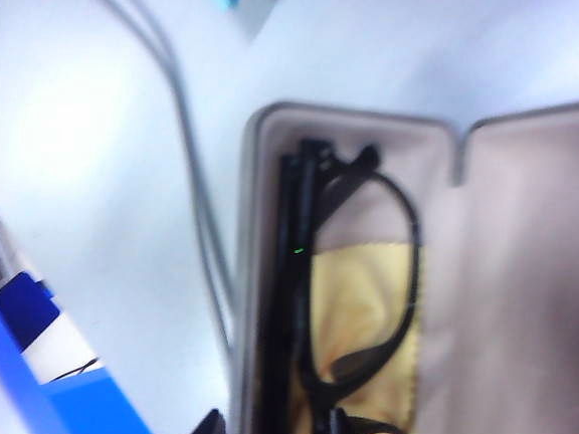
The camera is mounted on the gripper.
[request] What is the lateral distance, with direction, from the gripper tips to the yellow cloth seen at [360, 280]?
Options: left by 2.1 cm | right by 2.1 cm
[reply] right by 2.1 cm
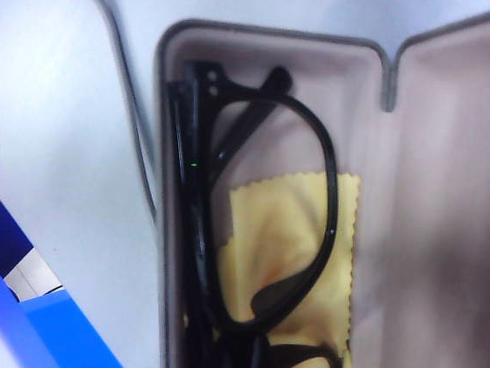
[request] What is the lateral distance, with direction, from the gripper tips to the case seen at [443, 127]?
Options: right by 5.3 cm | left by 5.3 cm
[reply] right by 5.3 cm
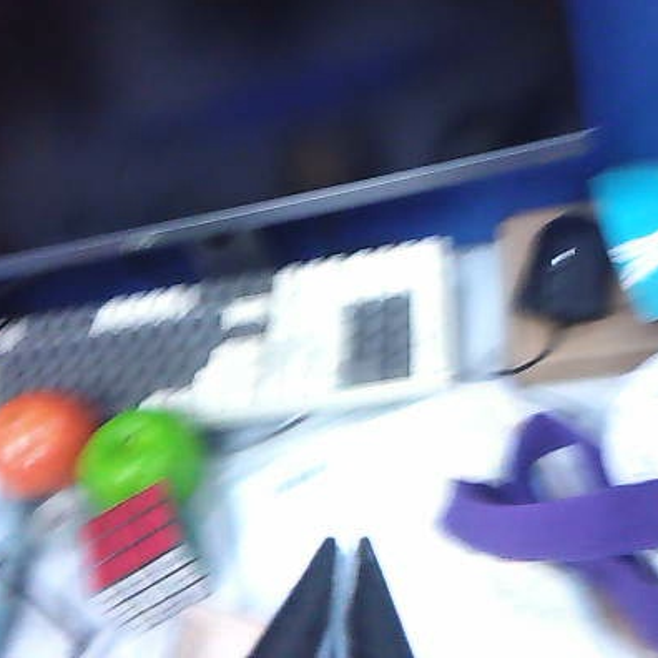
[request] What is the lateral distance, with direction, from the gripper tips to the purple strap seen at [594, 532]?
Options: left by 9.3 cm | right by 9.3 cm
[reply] right by 9.3 cm
